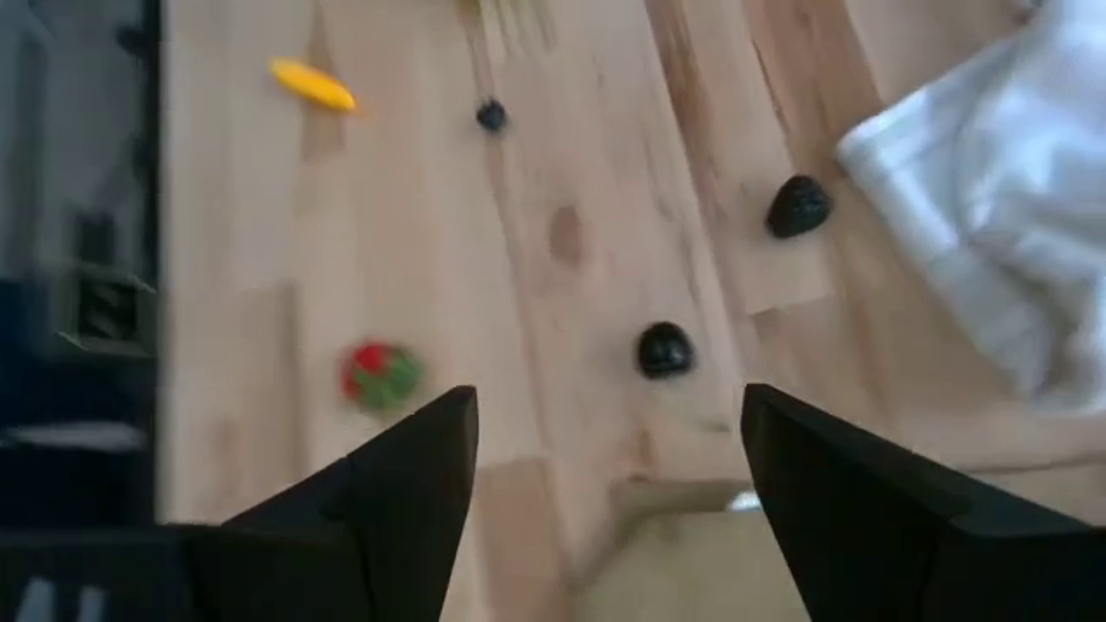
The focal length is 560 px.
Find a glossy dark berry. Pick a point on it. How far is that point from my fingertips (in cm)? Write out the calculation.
Where the fingertips would meet: pixel (618, 406), depth ≈ 10.9 cm
Glossy dark berry: pixel (800, 209), depth ≈ 22.8 cm
Ahead = object depth - fingertip depth = 22.8 - 10.9 = 11.9 cm
Right of the fingertips ≈ 8.6 cm
Down from the fingertips ≈ -6.0 cm
Total distance = sqrt(ahead^2 + right^2 + down^2) = sqrt(11.9^2 + 8.6^2 + (-6.0)^2) = 15.9 cm
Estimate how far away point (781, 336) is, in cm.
23.6
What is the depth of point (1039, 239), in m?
0.198
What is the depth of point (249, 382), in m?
0.302
